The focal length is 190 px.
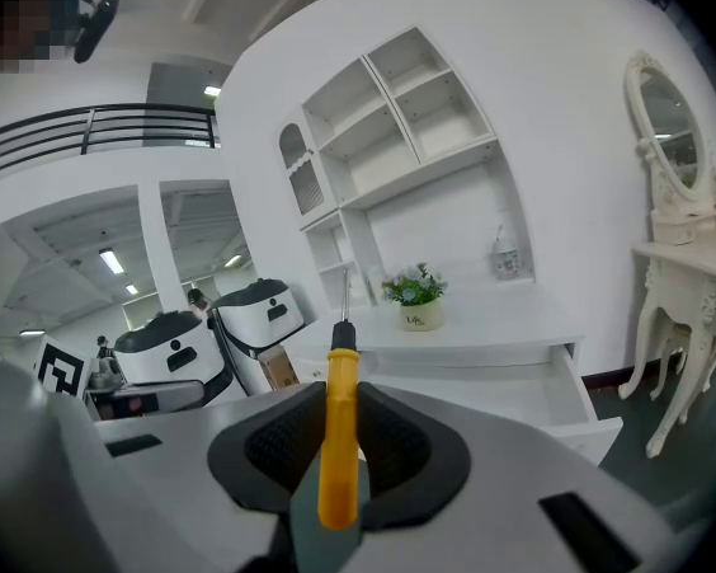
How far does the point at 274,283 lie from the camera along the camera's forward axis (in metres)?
1.28

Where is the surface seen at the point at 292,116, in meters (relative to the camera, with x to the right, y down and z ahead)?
(-0.337, -0.930, 0.810)

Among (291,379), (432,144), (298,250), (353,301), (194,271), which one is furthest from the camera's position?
(194,271)

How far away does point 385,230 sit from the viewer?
1031 millimetres

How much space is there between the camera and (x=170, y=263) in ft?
3.95

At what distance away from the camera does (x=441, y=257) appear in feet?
3.02

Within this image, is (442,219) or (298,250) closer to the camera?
(442,219)

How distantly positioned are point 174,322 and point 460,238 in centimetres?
149.2

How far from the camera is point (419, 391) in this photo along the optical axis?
0.47 metres

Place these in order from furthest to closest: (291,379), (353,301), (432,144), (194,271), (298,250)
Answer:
(194,271), (298,250), (353,301), (291,379), (432,144)

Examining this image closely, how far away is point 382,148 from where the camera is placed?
88.9 centimetres

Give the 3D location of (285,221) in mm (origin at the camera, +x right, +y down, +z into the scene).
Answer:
(-569, -515, 1409)

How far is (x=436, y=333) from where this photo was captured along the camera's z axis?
1.601 feet

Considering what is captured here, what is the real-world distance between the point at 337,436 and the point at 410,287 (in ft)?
1.43

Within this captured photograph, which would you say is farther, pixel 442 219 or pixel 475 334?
pixel 442 219

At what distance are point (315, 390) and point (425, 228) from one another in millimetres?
967

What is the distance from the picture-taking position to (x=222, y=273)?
4.44m

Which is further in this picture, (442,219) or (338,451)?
(442,219)

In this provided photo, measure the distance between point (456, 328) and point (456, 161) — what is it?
632 mm

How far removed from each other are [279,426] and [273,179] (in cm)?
170.1

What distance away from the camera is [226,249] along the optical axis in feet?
13.62

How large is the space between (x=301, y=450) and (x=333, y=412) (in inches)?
1.11

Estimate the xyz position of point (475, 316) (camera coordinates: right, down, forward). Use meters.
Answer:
(0.334, 0.084, 0.499)
